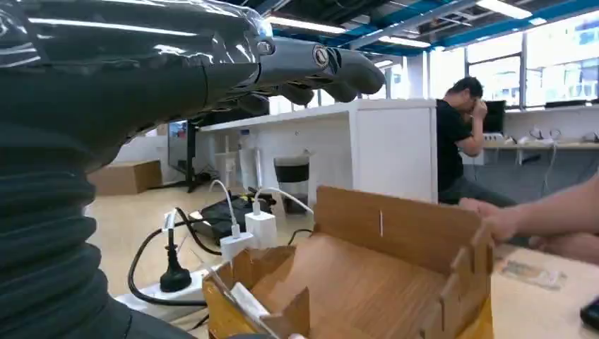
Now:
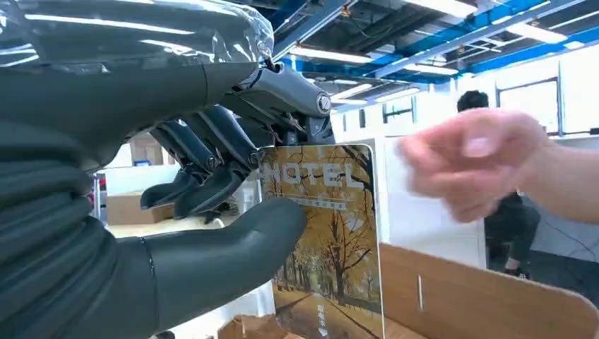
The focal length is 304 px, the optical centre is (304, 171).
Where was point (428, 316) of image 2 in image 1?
[388, 239]
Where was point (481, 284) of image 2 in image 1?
[422, 212]
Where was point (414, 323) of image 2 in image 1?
[378, 246]
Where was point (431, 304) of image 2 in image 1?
[390, 231]
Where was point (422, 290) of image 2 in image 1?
[384, 222]
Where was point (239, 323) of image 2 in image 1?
[247, 254]
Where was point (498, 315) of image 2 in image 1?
[431, 231]
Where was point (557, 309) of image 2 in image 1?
[464, 221]
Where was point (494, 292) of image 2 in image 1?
[429, 216]
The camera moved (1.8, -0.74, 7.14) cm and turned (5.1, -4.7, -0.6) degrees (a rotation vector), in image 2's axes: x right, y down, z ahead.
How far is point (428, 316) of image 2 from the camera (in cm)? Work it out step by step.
Same point in image 1: (388, 239)
Lens distortion: small
Without the rotation = (388, 239) rotated by (-5.1, 4.7, 0.6) degrees = (417, 271)
Shift in y = 271 - 316 = -45 px
Pixels from centre = 271 - 171 = 100 px
Depth = (focal length × move down - pixels from centre × move ahead) / shift = (304 × (-0.74) - 100 × 7.14) / (-45) = (-224.96 - 714) / (-45) = -938.96 / (-45) = 20.9 cm
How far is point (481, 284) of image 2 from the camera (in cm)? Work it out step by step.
Same point in image 1: (422, 212)
Lens distortion: small
Without the rotation = (422, 212) rotated by (-5.1, 4.7, 0.6) degrees = (453, 243)
Shift in y = 243 - 284 = -41 px
Pixels from centre = 243 - 171 = 72 px
Depth = (focal length × move down - pixels from centre × move ahead) / shift = (304 × (-0.74) - 72 × 7.14) / (-41) = (-224.96 - 514.08) / (-41) = -739.04 / (-41) = 18.0 cm
